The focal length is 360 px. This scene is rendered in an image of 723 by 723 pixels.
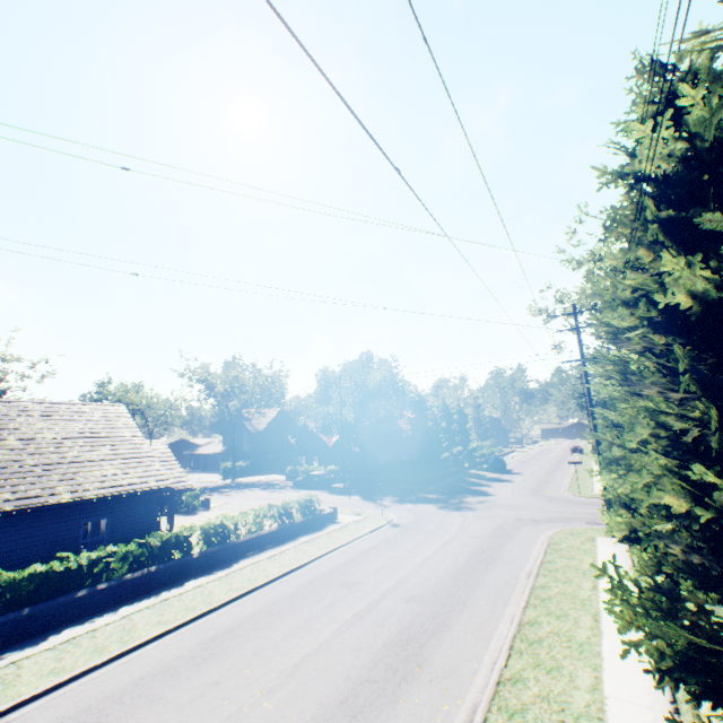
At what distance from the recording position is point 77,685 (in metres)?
8.52

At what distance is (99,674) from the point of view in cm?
886

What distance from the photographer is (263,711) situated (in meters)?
7.40

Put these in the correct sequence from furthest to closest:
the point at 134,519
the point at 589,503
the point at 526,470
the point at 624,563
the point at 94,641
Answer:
the point at 526,470 → the point at 589,503 → the point at 134,519 → the point at 624,563 → the point at 94,641

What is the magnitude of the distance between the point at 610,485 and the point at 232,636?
38.4 feet

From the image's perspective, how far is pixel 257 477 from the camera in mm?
53500

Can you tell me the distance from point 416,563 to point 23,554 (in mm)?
14760

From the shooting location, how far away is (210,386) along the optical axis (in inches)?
2156

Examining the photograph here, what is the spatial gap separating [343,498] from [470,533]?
14687 millimetres

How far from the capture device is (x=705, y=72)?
7.59 feet

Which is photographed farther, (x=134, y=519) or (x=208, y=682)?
(x=134, y=519)

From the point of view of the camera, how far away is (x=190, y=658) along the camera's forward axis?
9.36m

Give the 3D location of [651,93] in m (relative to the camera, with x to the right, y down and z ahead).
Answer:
(5.04, -4.67, 6.29)

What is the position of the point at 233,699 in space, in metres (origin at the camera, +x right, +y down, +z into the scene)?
(-2.75, 7.26, 7.76)

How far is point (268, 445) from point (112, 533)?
51.0 m

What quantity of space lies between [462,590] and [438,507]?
1389 cm

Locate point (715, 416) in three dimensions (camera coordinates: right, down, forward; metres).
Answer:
(4.73, 0.73, 4.82)

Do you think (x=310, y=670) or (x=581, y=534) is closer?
(x=310, y=670)

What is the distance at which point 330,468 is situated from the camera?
43500 millimetres

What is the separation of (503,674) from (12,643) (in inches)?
524

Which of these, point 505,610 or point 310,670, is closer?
point 310,670

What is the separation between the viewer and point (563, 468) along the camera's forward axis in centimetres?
4625

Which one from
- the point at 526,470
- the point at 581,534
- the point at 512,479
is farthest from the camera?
the point at 526,470
